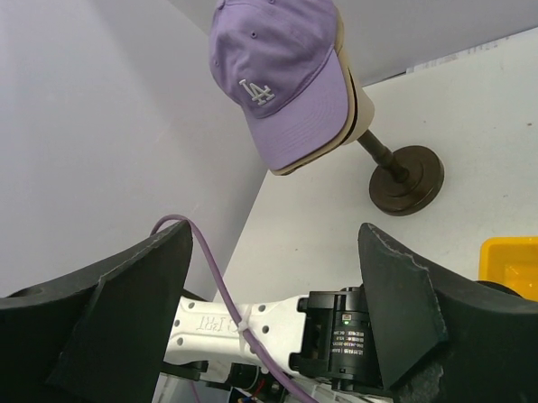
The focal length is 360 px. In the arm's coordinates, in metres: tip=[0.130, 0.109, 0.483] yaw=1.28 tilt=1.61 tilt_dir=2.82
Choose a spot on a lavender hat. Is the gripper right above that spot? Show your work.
Lavender hat: at (273, 32)
Going straight down, the gripper lands: right of the picture
Offset right in the picture ≈ -0.049 m
Offset up in the picture ≈ 0.326 m
Picture right, in the arm's axes = (cos(yaw), sin(yaw)) = (cos(1.28), sin(1.28)) = (0.287, 0.958)
Picture up, in the arm's axes = (-sin(yaw), cos(yaw)) = (-0.958, 0.287)
Move = offset right × picture right + offset up × picture up = -0.049 × (0.287, 0.958) + 0.326 × (-0.958, 0.287) = (-0.326, 0.047) m
New position = tip + move = (0.130, 0.109) + (-0.326, 0.047) = (-0.196, 0.156) m
Distance to move = √((-0.326)² + 0.047²) = 0.329 m
Lined up (within 0.02 m)? 0.329 ≥ 0.02, so no
